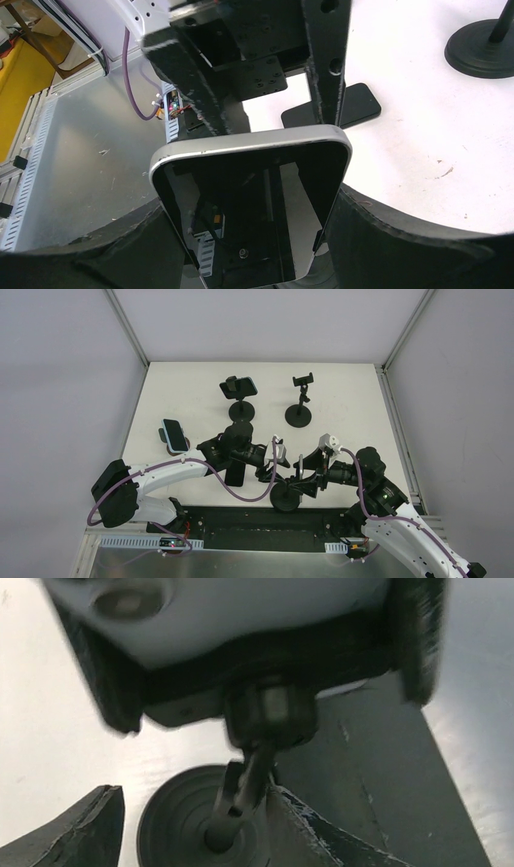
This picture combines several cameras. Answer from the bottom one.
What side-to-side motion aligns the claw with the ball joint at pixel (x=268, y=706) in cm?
2 centimeters right
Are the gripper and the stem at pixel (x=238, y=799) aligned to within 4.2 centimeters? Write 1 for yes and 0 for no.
1
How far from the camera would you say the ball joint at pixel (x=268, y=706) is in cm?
13 centimeters
